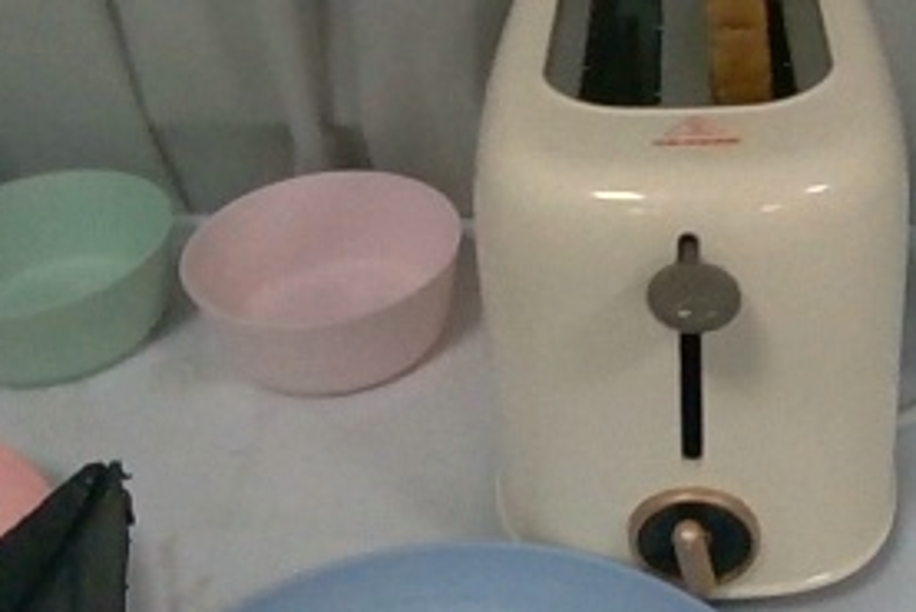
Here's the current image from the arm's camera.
The pink bowl at x=319, y=276 is approximately 11.4 cm in width.
